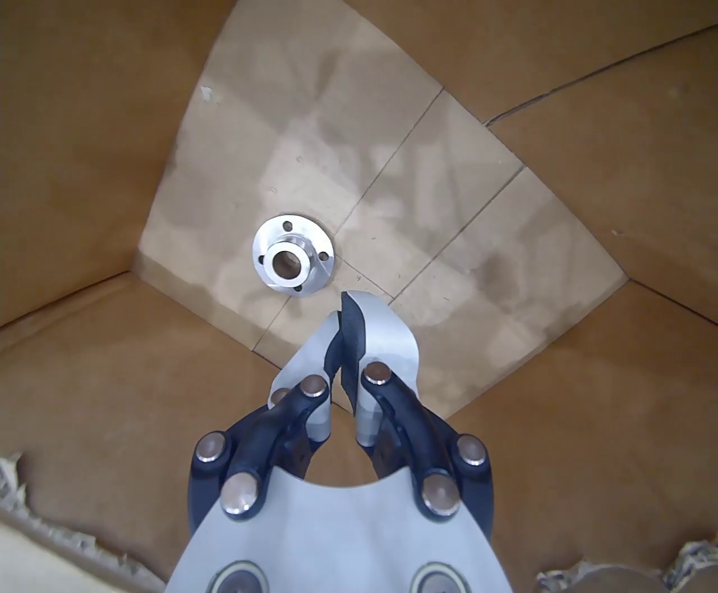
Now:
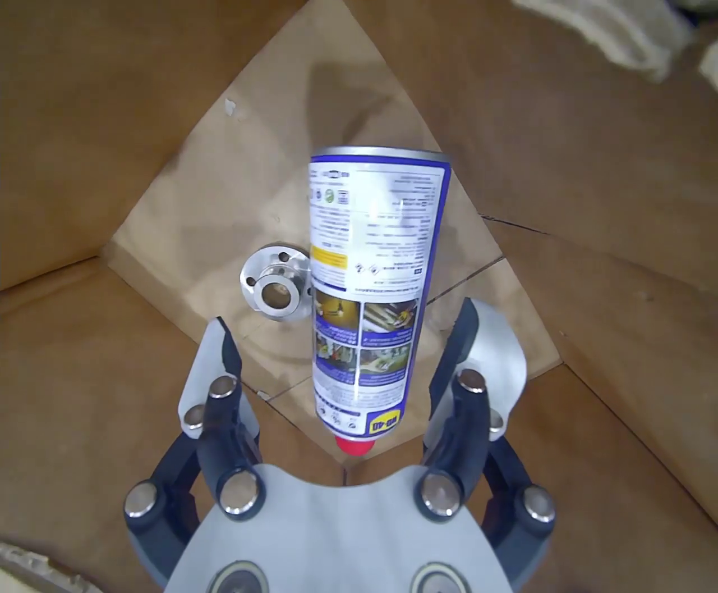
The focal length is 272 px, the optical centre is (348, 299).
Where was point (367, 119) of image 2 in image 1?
[338, 59]
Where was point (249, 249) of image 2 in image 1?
[255, 227]
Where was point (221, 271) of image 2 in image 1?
[236, 257]
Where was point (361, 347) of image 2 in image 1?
moved
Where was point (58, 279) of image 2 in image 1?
[95, 292]
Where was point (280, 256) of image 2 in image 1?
[284, 226]
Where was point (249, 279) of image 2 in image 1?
[260, 258]
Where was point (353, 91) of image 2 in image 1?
[314, 39]
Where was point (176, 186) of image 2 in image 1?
[179, 184]
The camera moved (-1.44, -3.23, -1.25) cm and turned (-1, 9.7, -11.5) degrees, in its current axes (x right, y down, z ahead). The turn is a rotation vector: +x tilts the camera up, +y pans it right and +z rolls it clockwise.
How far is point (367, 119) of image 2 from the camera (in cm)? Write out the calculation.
Match in image 1: (338, 59)
Lens distortion: too large to triangulate
Depth by eye ≈ 15.1 cm
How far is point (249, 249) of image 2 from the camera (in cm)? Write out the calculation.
Match in image 1: (255, 227)
Lens distortion: small
With the camera's turn undone = (255, 227) rotated by (1, -9.7, 11.5) degrees = (218, 193)
Parallax in y = 193 − 249 = -56 px
Pixels from centre = 193 − 299 = -106 px
Depth = (focal length × move down − pixels from centre × move ahead) ÷ parallax = (272 × (-3.23) − (-106) × (-1.25)) ÷ (-56) = (-878.56 − 132.5) ÷ (-56) = -1011.06 ÷ (-56) = 18.1 cm
